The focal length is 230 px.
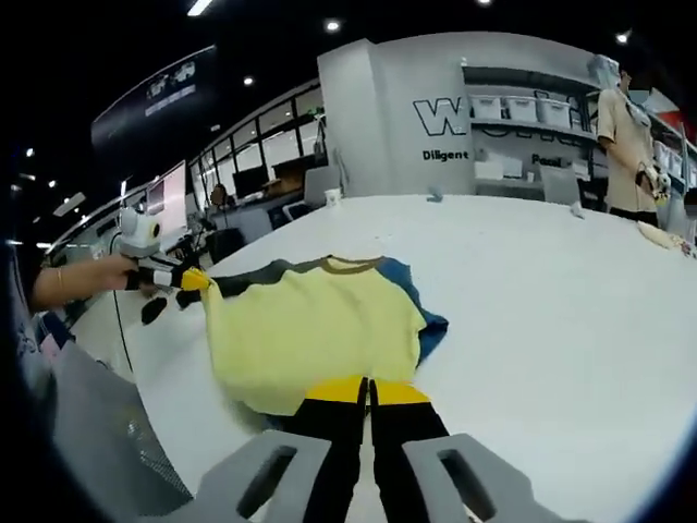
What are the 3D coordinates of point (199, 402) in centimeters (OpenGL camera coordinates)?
(-20.2, -16.2, -20.1)

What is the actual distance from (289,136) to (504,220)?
408.3cm

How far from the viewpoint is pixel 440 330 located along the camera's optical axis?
0.26 m

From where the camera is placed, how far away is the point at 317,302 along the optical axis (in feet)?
1.17

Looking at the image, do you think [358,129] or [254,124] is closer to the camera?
[358,129]

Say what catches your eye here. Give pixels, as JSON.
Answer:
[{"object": "person", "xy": [624, 142]}]

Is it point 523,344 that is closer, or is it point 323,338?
point 523,344

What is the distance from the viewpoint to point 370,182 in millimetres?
2548

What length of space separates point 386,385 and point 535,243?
53.1cm

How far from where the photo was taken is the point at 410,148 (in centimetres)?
240.8

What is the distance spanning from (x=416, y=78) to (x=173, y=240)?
9.267 ft

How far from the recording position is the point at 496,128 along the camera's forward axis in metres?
1.72

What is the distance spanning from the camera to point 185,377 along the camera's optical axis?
0.777 feet

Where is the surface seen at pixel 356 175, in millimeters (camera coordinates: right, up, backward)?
(-55, 1154, -2576)

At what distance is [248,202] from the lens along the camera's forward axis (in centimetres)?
231.8

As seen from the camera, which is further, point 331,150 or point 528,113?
point 331,150

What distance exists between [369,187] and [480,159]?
1310mm

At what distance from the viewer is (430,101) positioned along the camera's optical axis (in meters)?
2.00
